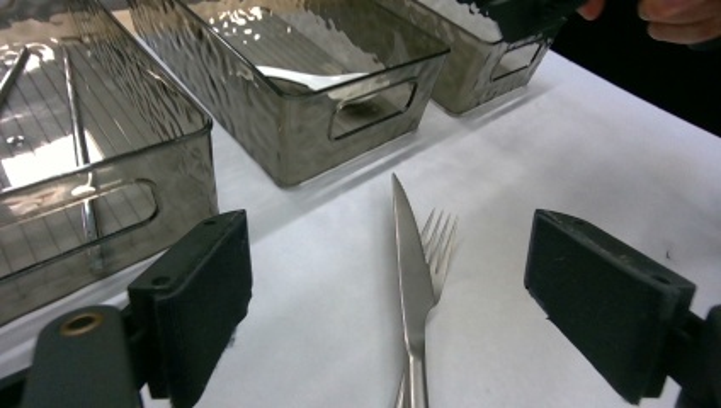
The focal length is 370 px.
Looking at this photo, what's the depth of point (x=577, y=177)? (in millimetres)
approx. 336 mm
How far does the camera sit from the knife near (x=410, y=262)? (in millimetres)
approx. 220 mm
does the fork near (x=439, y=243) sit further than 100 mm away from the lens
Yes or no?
yes
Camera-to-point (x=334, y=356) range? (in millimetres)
approx. 192 mm
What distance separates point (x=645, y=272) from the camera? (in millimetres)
approx. 66 mm
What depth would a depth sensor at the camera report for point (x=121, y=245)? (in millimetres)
approx. 185 mm
